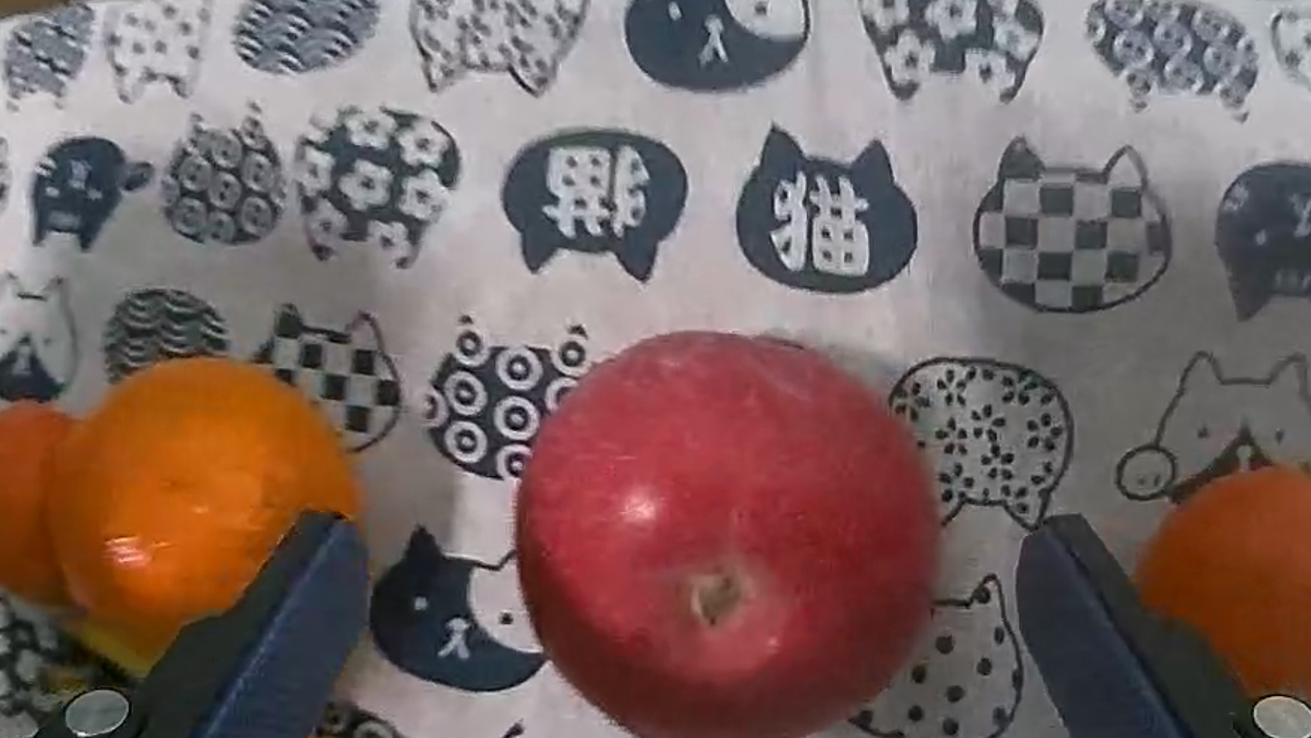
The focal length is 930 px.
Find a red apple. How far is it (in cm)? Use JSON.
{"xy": [728, 520], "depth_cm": 12.4}
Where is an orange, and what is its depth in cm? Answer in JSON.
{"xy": [1268, 560], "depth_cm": 12.7}
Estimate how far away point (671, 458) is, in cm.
12.7
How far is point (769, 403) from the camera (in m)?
0.131
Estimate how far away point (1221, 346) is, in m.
0.168
